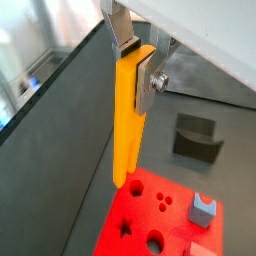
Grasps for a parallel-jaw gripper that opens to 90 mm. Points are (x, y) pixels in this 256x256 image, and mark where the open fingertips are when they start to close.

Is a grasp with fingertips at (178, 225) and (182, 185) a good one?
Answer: No

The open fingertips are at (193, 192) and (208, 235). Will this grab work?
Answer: Yes

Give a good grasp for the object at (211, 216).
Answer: [[180, 205], [220, 222]]

